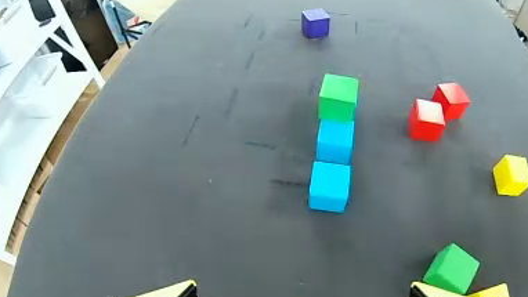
### Let's figure out how wide the green cube at [339, 90] is. In mm, please. No need to be exact.
31 millimetres.

### I need the width of the blue cube at [331, 180]. In mm, please. No need to be exact.
30 millimetres.

